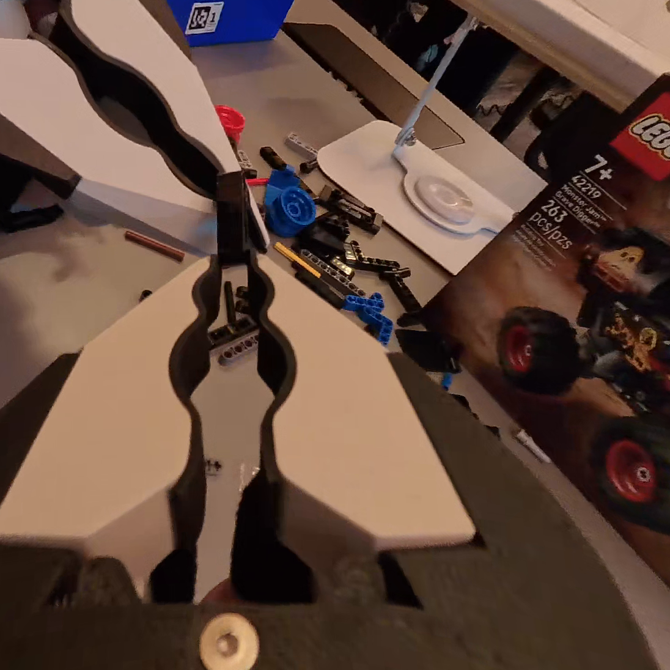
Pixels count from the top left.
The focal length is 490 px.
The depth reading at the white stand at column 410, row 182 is 48 centimetres.
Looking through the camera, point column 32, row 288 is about 24 centimetres away.
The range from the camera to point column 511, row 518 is 7 centimetres.
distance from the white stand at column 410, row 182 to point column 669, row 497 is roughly 30 centimetres
